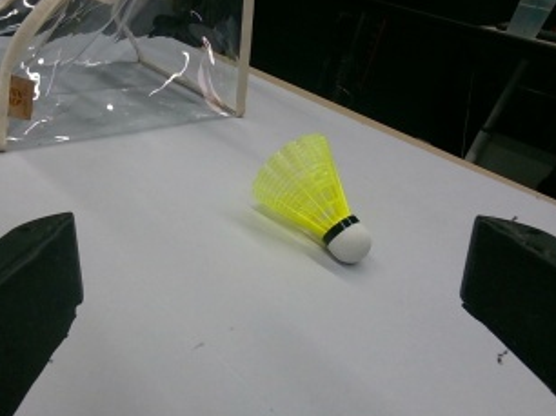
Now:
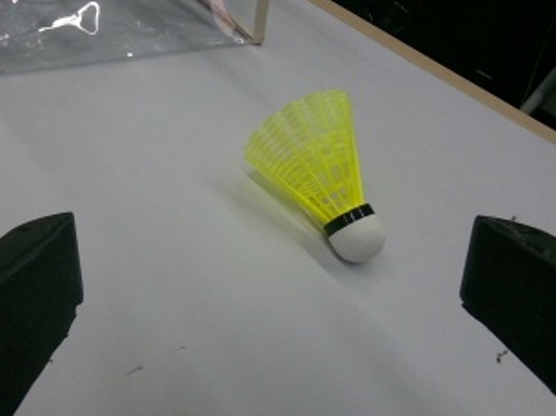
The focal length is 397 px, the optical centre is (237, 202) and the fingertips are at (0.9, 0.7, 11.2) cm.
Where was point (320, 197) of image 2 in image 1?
[317, 213]
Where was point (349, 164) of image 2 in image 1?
[335, 186]
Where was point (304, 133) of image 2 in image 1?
[299, 166]
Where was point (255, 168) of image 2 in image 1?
[260, 201]
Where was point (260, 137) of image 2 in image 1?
[265, 172]
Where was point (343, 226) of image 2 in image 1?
[337, 234]
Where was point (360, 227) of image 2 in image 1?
[351, 232]
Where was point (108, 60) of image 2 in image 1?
[123, 133]
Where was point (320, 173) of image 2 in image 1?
[315, 195]
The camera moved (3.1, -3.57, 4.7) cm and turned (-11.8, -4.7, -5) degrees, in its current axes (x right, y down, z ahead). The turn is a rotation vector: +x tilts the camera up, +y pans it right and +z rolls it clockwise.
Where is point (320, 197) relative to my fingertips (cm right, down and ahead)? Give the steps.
Same point in image 1: (317, 213)
Lens distortion: small
With the camera's turn undone = (317, 213) rotated by (11.8, 4.7, 5) degrees = (355, 139)
Shift in y = 139 − 197 = -58 px
Pixels from centre = 139 − 202 = -63 px
Depth = (focal length × move down − pixels from centre × move ahead) / shift = (397 × (-3.57) − (-63) × 4.7) / (-58) = (-1417.29 − (-296.1)) / (-58) = -1121.19 / (-58) = 19.3 cm
Right of the camera = (x − centre x) × depth / focal length = (320 − 237) × 19.3 / 397 = 4.0 cm
Down from the camera = (y − centre y) × depth / focal length = (197 − 202) × 19.3 / 397 = -0.2 cm
Offset = (right, down, depth) − fingertips = (4.0, -0.2, 19.3) − (0.9, 0.7, 11.2) = (3.1, -0.9, 8.1) cm
Is that point where the fingertips would close? no
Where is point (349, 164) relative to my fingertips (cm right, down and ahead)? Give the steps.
Same point in image 1: (335, 186)
Lens distortion: small
With the camera's turn undone = (335, 186) rotated by (11.8, 4.7, 5) degrees = (379, 112)
Shift in y = 112 − 164 = -52 px
Pixels from centre = 112 − 202 = -90 px
Depth = (focal length × move down − pixels from centre × move ahead) / shift = (397 × (-3.57) − (-90) × 4.7) / (-52) = (-1417.29 − (-423)) / (-52) = -994.29 / (-52) = 19.1 cm
Right of the camera = (x − centre x) × depth / focal length = (349 − 237) × 19.1 / 397 = 5.4 cm
Down from the camera = (y − centre y) × depth / focal length = (164 − 202) × 19.1 / 397 = -1.8 cm
Offset = (right, down, depth) − fingertips = (5.4, -1.8, 19.1) − (0.9, 0.7, 11.2) = (4.5, -2.5, 7.9) cm
Is that point where the fingertips would close? no
